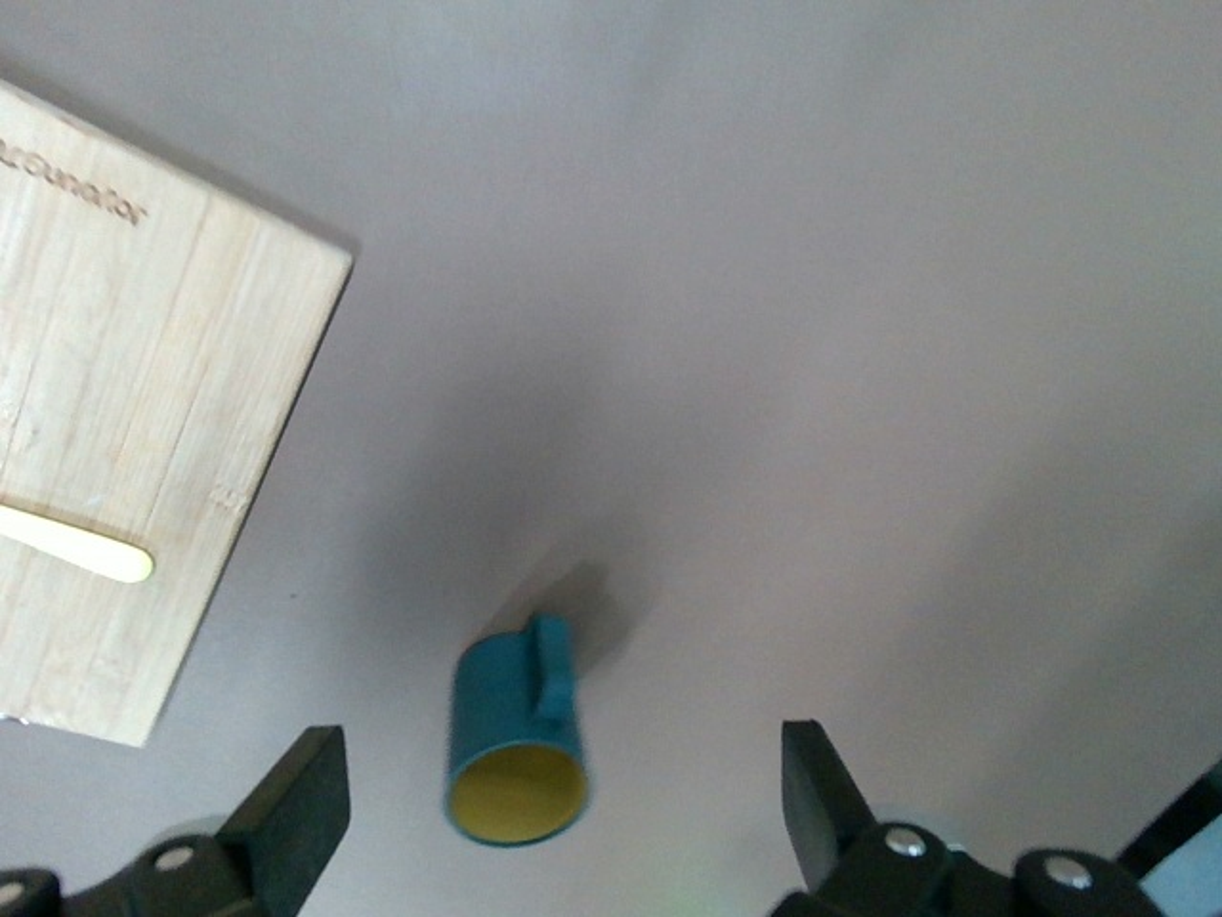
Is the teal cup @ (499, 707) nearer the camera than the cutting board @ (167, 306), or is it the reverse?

The cutting board

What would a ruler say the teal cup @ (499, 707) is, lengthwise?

About 12 cm

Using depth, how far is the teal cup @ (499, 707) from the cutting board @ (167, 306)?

About 25 cm

